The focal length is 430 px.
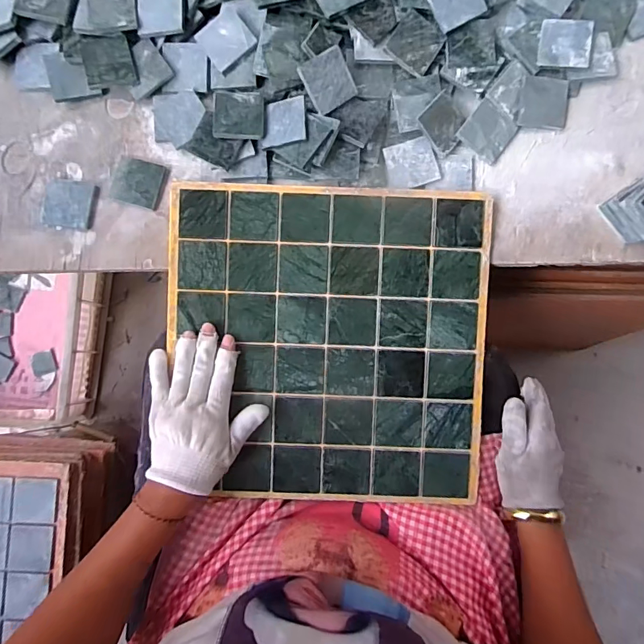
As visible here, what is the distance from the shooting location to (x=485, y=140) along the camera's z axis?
44.8 centimetres

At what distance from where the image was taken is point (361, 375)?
0.447 meters

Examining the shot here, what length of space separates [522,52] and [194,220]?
0.384m

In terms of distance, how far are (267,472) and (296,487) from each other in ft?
0.115

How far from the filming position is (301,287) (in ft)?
1.470

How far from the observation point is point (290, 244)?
0.446m

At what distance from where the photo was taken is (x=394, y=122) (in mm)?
459

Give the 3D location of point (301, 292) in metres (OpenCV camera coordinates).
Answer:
(-0.022, -0.031, 0.448)

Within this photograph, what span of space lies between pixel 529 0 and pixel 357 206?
28.0 centimetres

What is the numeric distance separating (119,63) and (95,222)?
0.546 ft

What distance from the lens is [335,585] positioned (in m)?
0.368

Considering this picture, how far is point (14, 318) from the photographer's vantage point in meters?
0.911

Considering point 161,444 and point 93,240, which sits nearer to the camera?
point 161,444

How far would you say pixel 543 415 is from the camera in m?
0.454

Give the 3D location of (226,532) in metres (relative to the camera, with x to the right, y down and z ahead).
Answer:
(-0.097, 0.213, 0.436)

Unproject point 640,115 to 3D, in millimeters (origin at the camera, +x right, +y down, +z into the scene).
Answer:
(333, -216, 450)

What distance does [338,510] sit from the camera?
474mm

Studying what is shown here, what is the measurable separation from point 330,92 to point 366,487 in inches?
16.06

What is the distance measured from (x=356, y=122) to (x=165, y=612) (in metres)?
0.515
